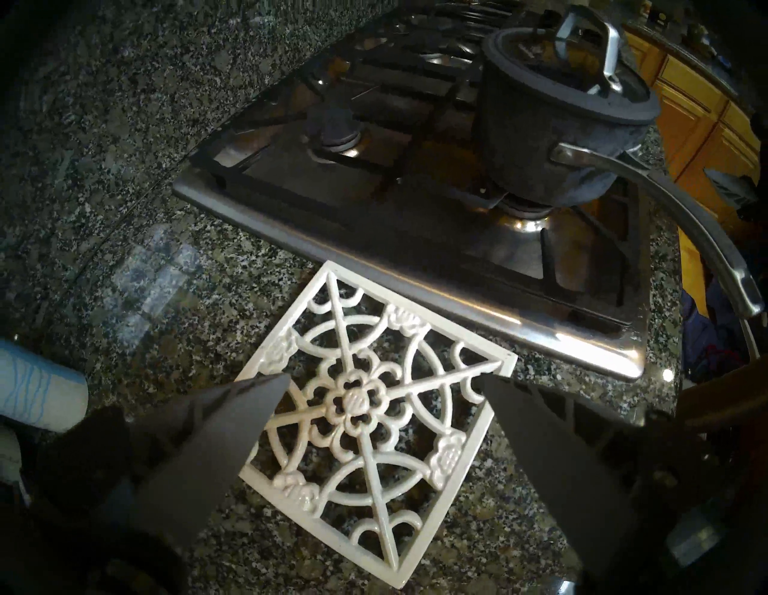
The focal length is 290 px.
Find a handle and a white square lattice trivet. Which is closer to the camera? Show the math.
Handle: pixel (609, 54), depth ~ 14.8 cm
White square lattice trivet: pixel (361, 397), depth ~ 19.9 cm
Comparison: 14.8 < 19.9
Closer: handle
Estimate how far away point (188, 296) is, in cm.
26.3
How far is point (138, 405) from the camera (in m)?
0.22
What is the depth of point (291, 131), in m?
0.33
